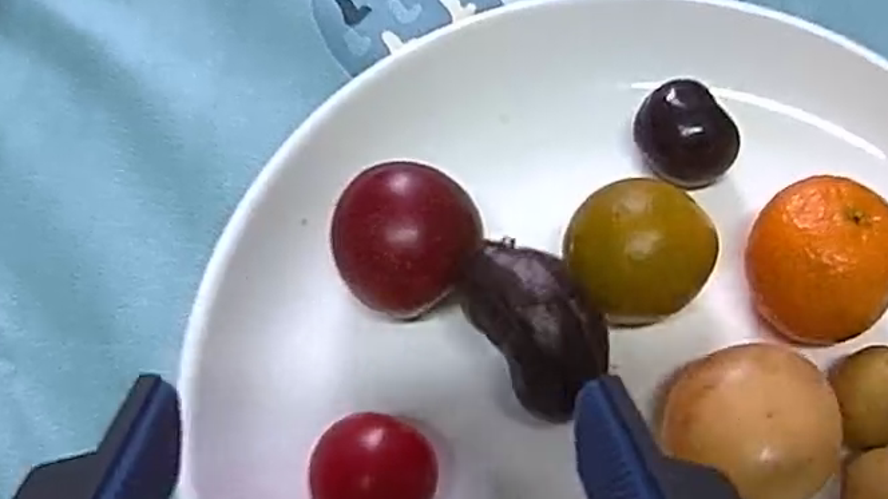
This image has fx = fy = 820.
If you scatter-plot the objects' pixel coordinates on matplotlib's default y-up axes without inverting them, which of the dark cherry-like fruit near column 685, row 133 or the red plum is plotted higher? the red plum
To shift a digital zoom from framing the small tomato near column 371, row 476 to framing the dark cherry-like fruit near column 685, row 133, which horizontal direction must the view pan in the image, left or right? right
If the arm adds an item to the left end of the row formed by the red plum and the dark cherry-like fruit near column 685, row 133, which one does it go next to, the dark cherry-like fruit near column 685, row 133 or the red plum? the red plum
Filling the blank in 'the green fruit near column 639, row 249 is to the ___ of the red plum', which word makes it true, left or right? right
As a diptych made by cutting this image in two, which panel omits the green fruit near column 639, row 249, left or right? left
